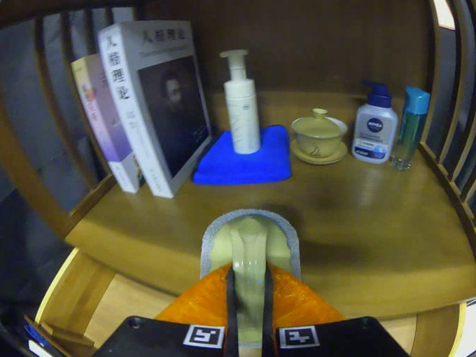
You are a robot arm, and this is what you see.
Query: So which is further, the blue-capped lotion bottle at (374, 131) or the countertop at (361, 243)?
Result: The blue-capped lotion bottle.
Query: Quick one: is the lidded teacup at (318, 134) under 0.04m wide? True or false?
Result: False.
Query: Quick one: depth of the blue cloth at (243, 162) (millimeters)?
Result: Around 317mm.
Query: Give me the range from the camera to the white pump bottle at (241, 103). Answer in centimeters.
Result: Around 30.2cm.
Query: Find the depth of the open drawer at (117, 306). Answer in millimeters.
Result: Around 251mm.
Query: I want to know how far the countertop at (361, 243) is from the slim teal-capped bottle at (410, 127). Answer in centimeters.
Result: Around 18.9cm.
